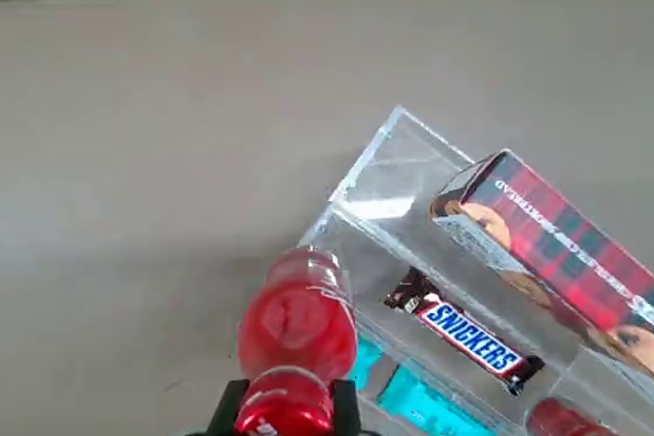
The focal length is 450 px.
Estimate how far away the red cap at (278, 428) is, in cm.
11.6
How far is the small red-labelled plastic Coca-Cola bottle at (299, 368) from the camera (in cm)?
16.8
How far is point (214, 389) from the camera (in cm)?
48.0
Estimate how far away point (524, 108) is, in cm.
46.0
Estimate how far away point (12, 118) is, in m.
0.471
